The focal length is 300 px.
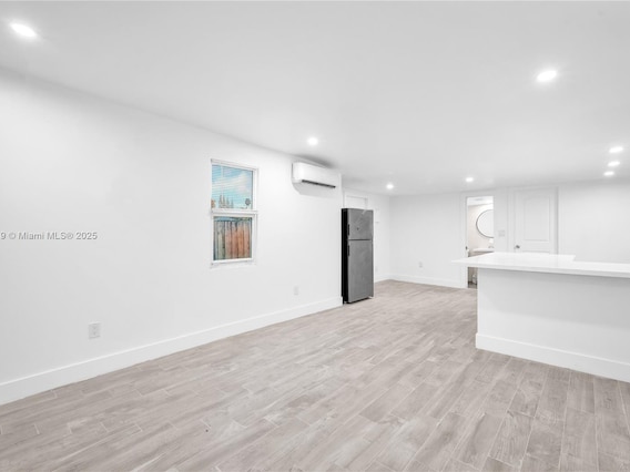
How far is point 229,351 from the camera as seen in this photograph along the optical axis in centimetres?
301

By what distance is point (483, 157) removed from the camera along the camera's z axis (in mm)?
4195

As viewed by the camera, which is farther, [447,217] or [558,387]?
[447,217]

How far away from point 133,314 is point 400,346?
2.65m

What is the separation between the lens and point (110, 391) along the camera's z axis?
7.32 feet

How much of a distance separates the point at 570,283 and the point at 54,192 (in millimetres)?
4412

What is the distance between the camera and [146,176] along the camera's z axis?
110 inches

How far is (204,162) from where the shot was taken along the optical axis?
3217 millimetres

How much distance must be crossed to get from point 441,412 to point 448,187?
553 cm

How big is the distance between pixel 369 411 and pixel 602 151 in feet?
14.3

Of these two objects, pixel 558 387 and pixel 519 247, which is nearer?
pixel 558 387

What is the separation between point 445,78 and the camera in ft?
7.07

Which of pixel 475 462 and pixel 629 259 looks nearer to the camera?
pixel 475 462

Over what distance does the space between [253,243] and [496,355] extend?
288cm

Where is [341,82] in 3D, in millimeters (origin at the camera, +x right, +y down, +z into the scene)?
(188, -1129, 2217)

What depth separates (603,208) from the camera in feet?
18.5

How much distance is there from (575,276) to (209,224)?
11.7ft

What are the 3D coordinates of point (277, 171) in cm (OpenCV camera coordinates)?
(-50, -86, 399)

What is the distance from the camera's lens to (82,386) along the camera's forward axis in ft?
7.55

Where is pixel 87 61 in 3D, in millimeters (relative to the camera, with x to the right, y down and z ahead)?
(-1518, -1162, 1974)

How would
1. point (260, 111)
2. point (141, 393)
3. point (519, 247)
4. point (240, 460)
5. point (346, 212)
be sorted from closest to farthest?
point (240, 460) → point (141, 393) → point (260, 111) → point (346, 212) → point (519, 247)

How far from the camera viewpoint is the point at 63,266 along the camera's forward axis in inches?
91.3

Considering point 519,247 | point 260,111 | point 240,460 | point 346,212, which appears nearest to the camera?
point 240,460
